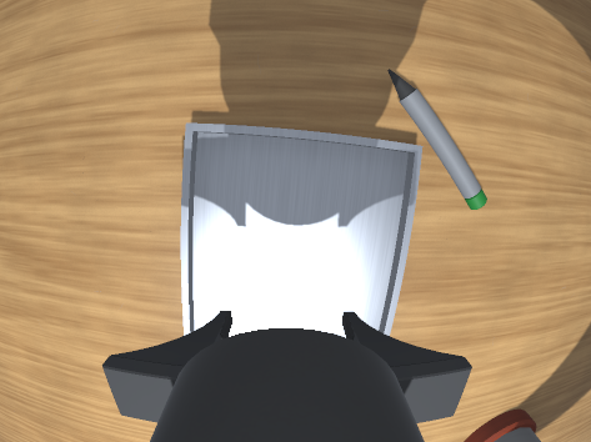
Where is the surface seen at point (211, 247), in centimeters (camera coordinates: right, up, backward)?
(-4.6, -1.5, -16.9)

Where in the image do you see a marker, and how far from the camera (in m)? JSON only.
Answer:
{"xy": [440, 141], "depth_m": 0.152}

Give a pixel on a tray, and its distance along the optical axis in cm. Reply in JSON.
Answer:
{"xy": [294, 226], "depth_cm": 16.8}

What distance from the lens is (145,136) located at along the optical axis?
158 mm

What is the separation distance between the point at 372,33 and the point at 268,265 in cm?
14.2

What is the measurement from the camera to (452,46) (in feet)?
0.50

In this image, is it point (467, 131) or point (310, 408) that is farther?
point (467, 131)

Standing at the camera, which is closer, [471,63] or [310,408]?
[310,408]

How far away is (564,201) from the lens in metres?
0.17

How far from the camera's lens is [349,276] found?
0.573 ft

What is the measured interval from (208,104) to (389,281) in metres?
0.14

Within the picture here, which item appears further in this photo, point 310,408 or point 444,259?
point 444,259

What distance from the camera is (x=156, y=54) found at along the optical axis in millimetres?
148

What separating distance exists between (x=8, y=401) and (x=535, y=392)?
1.782 feet

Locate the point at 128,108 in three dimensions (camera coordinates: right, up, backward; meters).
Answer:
(-0.094, 0.063, -0.154)

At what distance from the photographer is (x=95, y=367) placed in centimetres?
18.9

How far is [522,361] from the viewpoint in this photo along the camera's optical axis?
202 mm

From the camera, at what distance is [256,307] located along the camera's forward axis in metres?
0.18

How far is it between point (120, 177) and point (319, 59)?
129 millimetres
